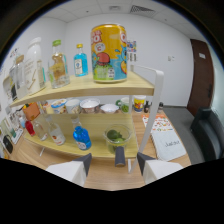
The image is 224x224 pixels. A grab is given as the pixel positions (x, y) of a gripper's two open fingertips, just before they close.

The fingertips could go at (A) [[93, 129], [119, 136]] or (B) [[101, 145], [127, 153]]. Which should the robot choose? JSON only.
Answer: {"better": "B", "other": "finger_hits_object"}

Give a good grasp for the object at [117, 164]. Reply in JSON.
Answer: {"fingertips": [[101, 144], [133, 145]]}

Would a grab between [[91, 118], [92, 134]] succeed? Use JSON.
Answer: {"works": false, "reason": "misses"}

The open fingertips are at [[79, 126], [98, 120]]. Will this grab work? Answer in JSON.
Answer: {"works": false, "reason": "finger_hits_object"}

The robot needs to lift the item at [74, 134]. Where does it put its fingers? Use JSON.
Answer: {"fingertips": [[68, 131], [87, 125]]}

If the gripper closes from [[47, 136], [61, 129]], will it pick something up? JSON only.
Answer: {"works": false, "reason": "misses"}

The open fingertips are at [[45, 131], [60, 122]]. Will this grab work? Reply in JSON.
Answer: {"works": true}

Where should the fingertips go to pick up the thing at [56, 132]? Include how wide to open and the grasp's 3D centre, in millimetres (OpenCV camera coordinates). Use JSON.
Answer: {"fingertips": [[43, 130], [60, 121]], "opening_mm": 59, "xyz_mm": [-162, 36, 194]}

